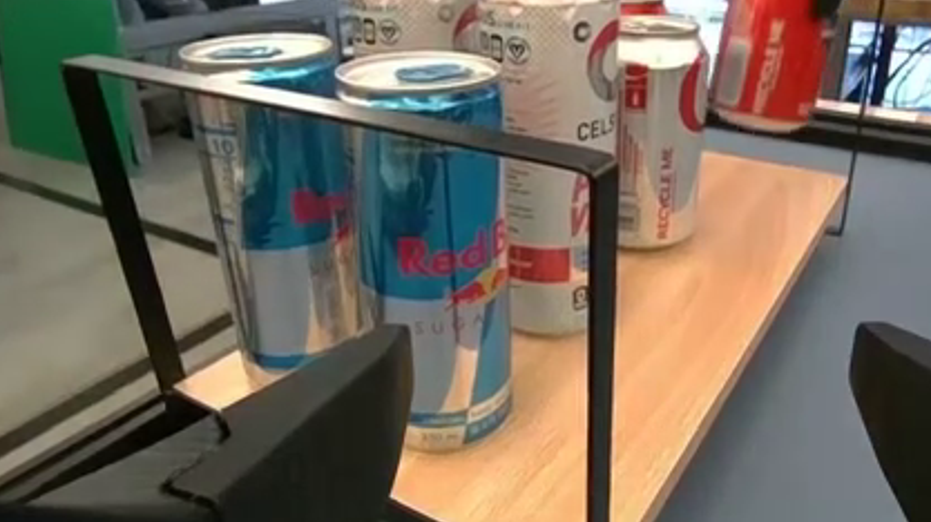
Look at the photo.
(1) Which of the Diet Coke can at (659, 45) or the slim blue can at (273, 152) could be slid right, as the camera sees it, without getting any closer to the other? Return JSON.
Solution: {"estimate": "the Diet Coke can"}
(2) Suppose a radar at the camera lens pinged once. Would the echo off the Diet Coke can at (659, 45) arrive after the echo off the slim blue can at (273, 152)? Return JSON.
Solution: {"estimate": "yes"}
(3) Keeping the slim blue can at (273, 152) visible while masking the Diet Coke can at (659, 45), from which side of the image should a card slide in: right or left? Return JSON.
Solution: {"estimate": "right"}
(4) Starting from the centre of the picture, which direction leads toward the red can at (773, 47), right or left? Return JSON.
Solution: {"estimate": "right"}
